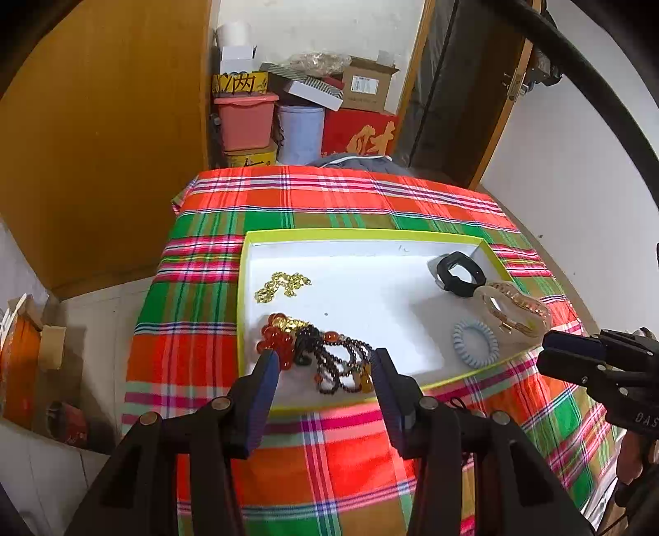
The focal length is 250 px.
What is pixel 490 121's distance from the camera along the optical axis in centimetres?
124.6

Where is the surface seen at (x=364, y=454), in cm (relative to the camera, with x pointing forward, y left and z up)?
(14.2, -2.5, -11.2)

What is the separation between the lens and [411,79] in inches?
37.43

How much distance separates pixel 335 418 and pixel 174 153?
2.213 ft

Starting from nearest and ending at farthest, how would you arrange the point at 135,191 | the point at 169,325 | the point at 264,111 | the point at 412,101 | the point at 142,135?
the point at 169,325 < the point at 142,135 < the point at 135,191 < the point at 264,111 < the point at 412,101

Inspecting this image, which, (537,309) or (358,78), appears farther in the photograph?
(358,78)

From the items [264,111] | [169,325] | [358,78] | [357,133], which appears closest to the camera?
[169,325]

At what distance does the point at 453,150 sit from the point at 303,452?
2255mm

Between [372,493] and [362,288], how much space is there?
171 mm

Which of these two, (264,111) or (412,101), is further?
(412,101)

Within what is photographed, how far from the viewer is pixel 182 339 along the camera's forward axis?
0.17 meters

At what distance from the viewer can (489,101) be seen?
117.3cm

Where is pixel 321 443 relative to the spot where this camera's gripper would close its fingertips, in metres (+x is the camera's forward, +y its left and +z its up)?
(0.014, 0.003, -0.067)

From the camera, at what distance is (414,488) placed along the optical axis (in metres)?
0.13

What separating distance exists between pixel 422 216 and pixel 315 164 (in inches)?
28.52

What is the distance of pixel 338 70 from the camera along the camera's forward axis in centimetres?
71.0

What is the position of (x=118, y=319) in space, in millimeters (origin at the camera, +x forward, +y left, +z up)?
(643, 710, -108)

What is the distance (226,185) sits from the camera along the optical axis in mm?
316

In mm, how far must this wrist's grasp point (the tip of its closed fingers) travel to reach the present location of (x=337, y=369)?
46

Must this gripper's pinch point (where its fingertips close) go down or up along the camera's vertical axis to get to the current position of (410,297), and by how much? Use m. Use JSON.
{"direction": "up", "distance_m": 0.026}

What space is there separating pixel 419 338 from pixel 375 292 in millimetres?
58

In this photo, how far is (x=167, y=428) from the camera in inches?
2.48

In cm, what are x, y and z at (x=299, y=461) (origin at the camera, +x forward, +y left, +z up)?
(13.4, 1.7, -11.1)

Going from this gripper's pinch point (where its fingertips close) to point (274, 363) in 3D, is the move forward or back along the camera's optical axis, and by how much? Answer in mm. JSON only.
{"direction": "back", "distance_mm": 19}

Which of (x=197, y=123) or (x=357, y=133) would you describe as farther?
(x=357, y=133)

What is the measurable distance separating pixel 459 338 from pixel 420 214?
0.20m

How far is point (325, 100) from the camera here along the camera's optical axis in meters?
0.76
